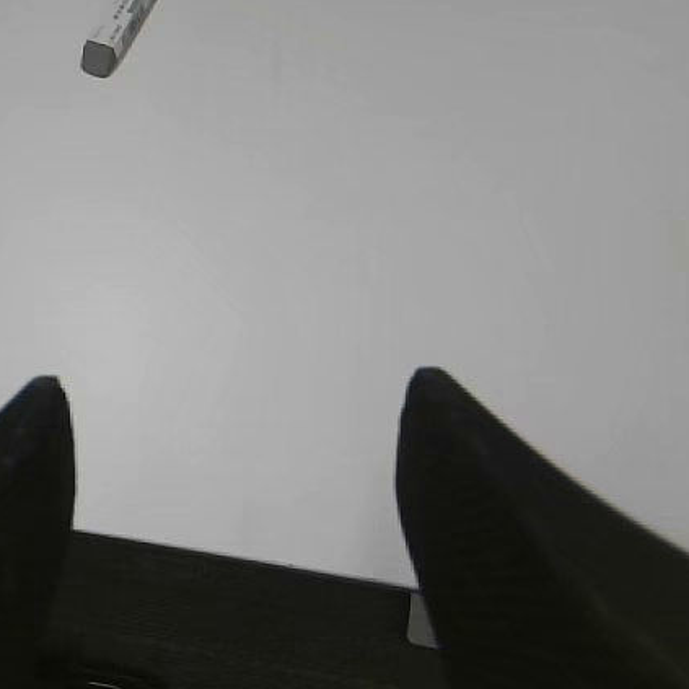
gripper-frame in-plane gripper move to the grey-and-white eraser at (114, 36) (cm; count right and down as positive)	(-5.6, -1.2)
